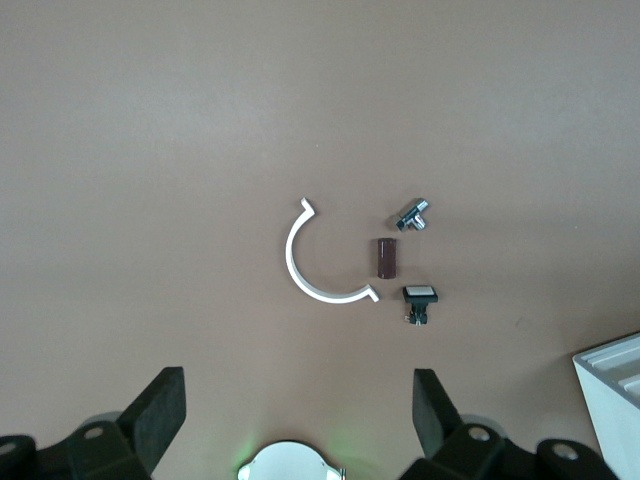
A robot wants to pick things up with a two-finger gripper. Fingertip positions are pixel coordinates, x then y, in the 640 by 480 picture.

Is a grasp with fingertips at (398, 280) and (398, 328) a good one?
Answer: No

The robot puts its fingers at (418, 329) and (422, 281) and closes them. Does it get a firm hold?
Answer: Yes

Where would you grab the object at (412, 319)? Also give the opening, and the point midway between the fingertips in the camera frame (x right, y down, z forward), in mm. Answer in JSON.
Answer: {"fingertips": [[403, 306], [431, 305]], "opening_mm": 46, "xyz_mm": [154, 101, 635]}

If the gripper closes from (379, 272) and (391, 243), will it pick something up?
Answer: No

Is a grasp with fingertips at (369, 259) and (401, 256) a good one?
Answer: Yes

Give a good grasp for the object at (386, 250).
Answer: [[371, 256], [399, 257]]

